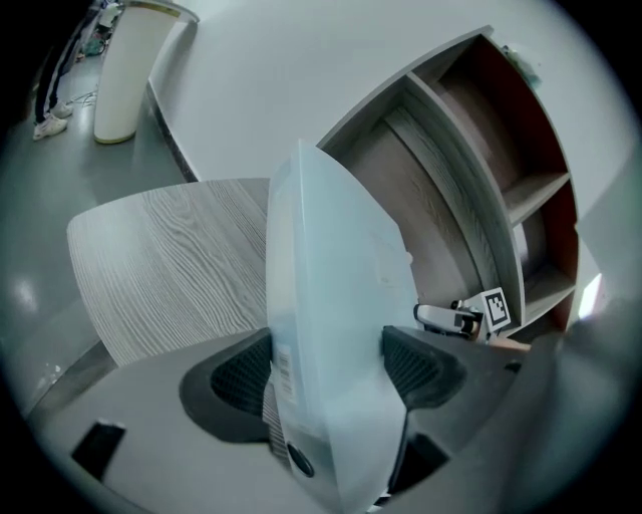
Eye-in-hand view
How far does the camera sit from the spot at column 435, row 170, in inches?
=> About 10.3 in
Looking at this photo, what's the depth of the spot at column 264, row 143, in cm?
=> About 39.8 cm
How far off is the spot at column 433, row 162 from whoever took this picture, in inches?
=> About 10.1 in
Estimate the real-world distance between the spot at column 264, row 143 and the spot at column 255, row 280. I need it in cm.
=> About 45.8 cm
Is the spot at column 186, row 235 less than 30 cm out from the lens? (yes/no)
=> Yes
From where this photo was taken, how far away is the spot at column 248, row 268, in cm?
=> About 18.6 cm
